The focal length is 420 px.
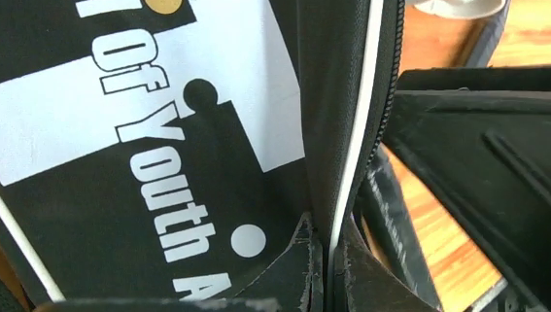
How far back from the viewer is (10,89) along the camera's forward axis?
0.17 m

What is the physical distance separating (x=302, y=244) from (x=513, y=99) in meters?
0.07

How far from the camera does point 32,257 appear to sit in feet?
0.59

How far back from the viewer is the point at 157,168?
0.19m

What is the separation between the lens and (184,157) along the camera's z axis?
193 mm

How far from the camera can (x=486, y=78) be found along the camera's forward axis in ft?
0.50

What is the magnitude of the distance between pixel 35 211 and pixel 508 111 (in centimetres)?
17.7

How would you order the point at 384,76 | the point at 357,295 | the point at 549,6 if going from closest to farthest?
1. the point at 357,295
2. the point at 384,76
3. the point at 549,6

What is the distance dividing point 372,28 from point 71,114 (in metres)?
0.13

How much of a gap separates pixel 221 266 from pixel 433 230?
228 millimetres

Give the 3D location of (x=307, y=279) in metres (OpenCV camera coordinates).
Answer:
(0.007, 0.026, 0.087)

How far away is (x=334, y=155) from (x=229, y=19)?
95 millimetres

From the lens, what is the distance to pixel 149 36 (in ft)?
0.61

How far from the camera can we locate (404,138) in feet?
0.41

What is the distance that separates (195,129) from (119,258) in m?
0.06

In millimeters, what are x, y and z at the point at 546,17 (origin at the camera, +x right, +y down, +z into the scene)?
(316, -163, 455)

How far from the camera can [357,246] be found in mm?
108

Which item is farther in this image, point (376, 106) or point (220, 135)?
point (220, 135)

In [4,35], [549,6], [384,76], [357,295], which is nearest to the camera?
[357,295]

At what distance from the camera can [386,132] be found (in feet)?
0.42

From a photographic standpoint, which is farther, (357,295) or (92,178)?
(92,178)

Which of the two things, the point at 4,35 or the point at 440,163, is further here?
the point at 4,35

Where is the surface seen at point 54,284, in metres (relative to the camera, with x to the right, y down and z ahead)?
(-0.090, 0.053, 0.183)
